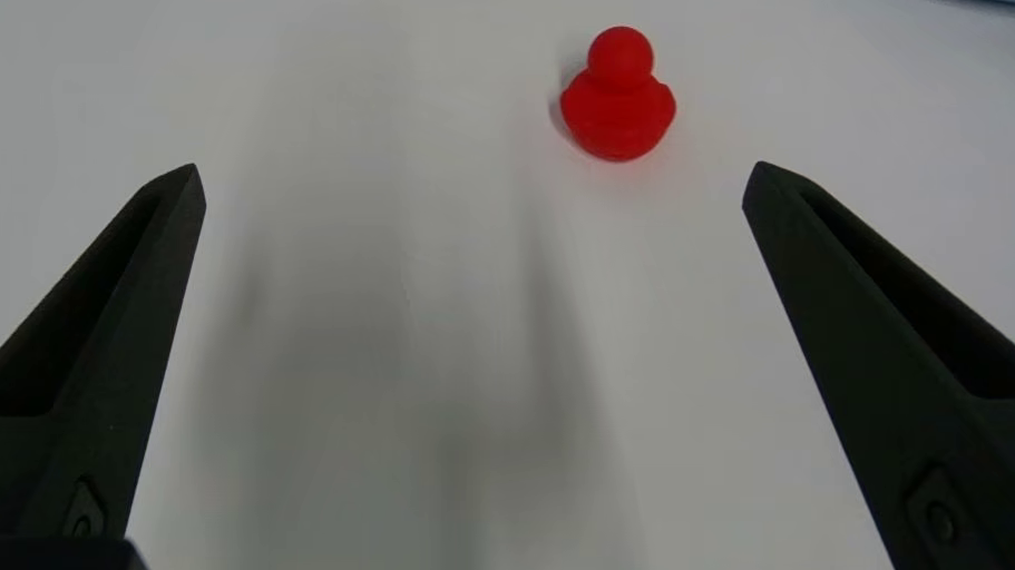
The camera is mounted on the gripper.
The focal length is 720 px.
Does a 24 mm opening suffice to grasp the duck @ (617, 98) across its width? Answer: No.
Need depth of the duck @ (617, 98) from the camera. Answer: 284 mm.
